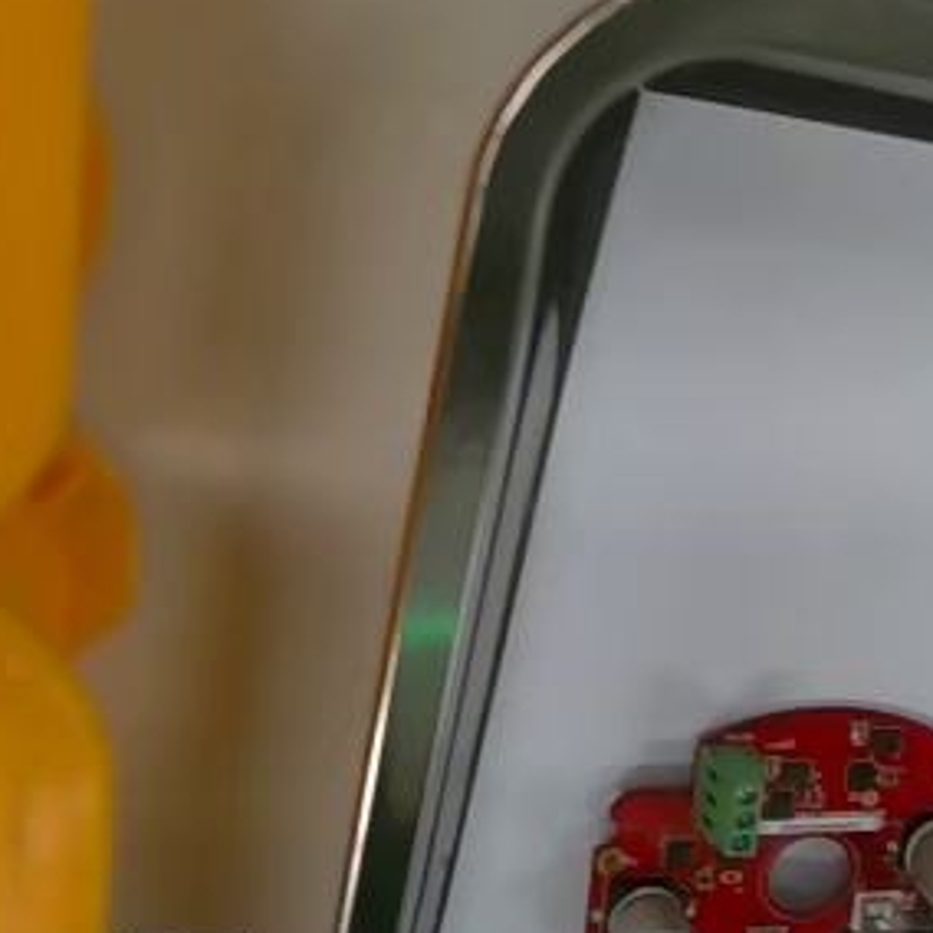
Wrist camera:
Should a planner that only sees the right half of the picture be able to grasp the green block at pixel (x=730, y=786)? Format: JSON
=> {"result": "yes"}
Pushing the circuit board at pixel (x=767, y=845) from its left side in the image, would it travel toward the middle or the edge of the photo? Format: JSON
=> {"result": "the edge"}
To centre the circuit board at pixel (x=767, y=845) in the photo, should the camera be panned right or left? Format: JSON
=> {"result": "right"}
